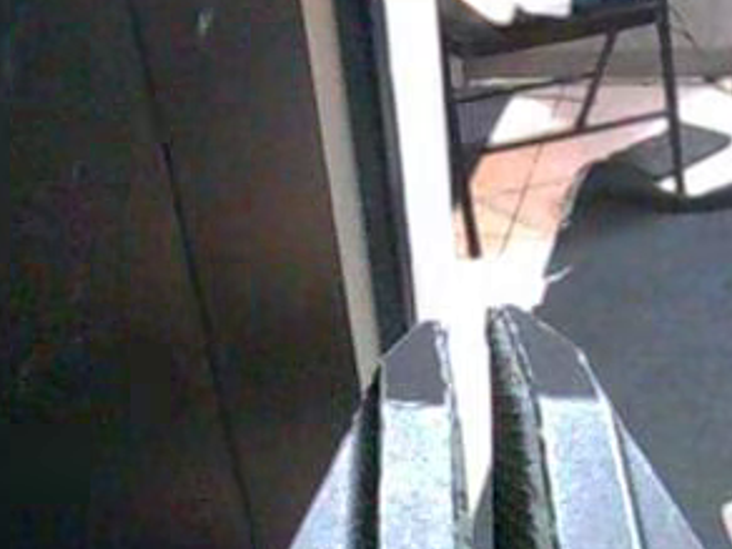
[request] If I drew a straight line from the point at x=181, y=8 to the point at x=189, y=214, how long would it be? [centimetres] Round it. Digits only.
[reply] 5
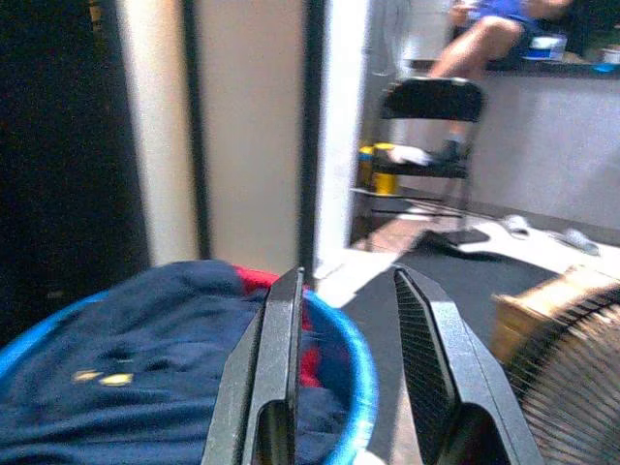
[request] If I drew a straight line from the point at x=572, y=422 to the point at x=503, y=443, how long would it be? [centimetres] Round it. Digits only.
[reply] 36
